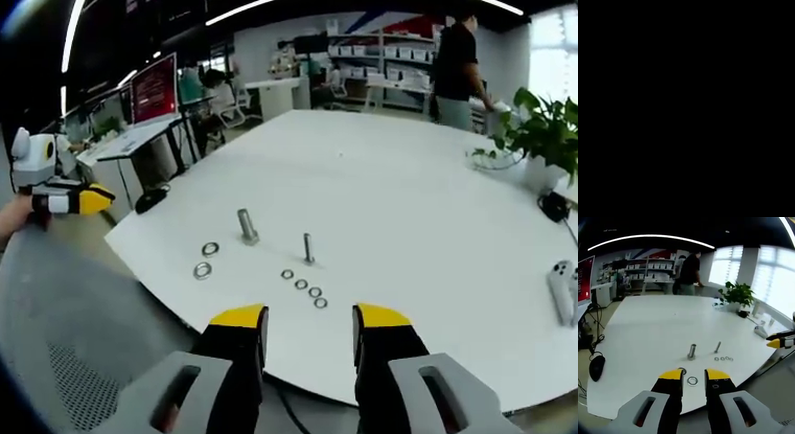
the thin stud at (309, 248)-the counter at (399, 209) closer to camera:
The thin stud.
greater camera distance (the point at (353, 176), the point at (373, 320)):
The point at (353, 176).
the counter at (399, 209) to the point at (413, 74) dist:
474.4 centimeters.
the point at (431, 292)-the point at (413, 74) closer to camera:
The point at (431, 292).
depth of the point at (454, 165):
53.3 centimeters.
